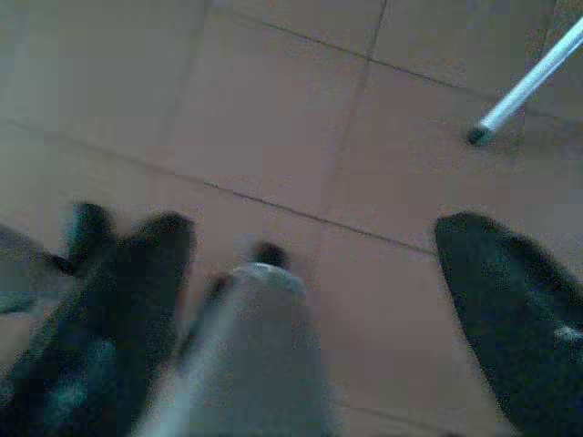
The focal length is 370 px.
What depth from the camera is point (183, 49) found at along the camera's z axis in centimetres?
66.4

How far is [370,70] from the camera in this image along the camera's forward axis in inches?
26.63

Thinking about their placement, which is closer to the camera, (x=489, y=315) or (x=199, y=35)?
(x=489, y=315)

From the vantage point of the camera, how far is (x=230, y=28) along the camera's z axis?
2.200 feet

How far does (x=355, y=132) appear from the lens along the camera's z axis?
0.667 m

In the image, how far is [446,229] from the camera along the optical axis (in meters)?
0.095

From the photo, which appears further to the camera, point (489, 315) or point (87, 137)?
point (87, 137)

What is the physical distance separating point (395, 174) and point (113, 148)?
50.6 cm

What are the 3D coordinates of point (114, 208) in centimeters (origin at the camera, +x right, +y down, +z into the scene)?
(-30.9, -0.6, 63.8)

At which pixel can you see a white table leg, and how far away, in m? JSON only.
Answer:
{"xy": [523, 87], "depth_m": 0.595}

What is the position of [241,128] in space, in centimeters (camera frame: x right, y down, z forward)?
(-8.9, -14.8, 65.8)

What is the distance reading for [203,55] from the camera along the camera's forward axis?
66.4cm

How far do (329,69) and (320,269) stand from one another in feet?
1.198

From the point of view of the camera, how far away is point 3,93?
0.651 metres

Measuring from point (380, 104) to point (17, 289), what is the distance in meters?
0.612

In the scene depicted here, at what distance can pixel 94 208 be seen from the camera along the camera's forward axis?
0.628m

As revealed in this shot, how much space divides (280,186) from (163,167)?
0.208 m

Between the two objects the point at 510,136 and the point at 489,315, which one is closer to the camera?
the point at 489,315
